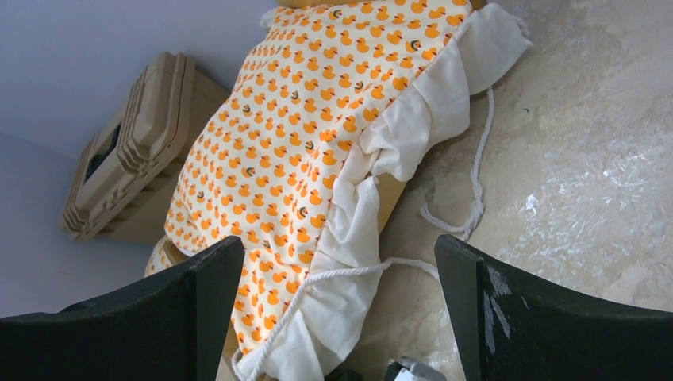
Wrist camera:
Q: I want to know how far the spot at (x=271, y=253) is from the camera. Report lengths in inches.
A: 15.1 in
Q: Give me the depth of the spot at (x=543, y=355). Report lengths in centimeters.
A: 7.0 cm
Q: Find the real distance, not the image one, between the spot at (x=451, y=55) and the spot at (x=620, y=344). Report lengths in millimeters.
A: 334 mm
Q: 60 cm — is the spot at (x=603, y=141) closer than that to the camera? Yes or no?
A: Yes
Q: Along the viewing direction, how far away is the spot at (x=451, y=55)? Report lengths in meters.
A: 0.337 m
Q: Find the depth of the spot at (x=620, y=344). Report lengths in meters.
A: 0.051 m
